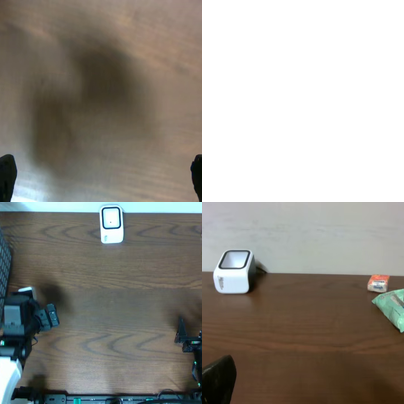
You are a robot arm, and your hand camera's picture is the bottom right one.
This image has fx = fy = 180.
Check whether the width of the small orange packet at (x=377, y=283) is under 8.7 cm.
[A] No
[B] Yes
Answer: B
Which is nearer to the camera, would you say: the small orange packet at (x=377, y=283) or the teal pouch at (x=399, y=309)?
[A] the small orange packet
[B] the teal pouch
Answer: B
